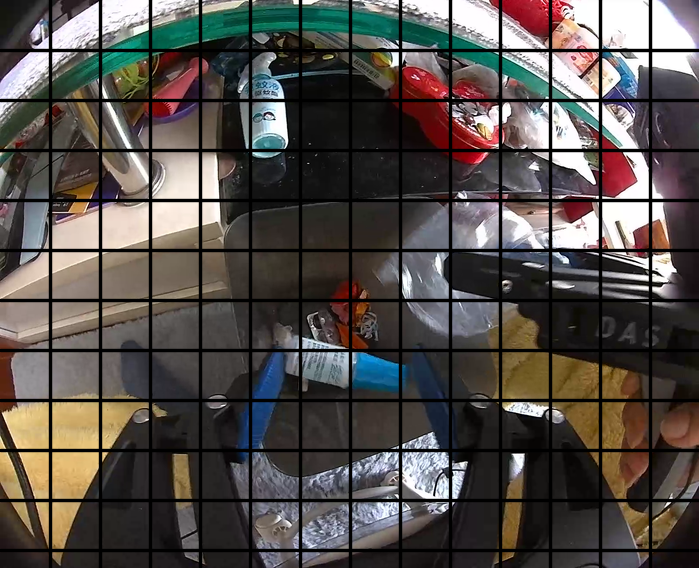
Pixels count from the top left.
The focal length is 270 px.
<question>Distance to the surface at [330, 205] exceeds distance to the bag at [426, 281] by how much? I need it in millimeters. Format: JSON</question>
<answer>{"value_mm": 57}</answer>
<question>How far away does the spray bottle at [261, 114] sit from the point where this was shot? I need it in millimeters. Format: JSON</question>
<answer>{"value_mm": 190}</answer>
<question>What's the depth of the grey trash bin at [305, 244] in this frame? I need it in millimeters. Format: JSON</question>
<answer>{"value_mm": 193}</answer>
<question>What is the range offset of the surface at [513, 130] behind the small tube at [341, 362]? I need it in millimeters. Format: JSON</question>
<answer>{"value_mm": 193}</answer>
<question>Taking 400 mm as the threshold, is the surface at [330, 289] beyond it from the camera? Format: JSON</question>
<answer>{"value": false}</answer>
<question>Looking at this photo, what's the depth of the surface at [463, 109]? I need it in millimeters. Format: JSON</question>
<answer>{"value_mm": 255}</answer>
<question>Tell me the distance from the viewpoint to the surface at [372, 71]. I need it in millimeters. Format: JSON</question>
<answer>{"value_mm": 260}</answer>
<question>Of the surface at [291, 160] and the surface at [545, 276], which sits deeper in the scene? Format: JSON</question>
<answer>{"value": "surface at [291, 160]"}</answer>
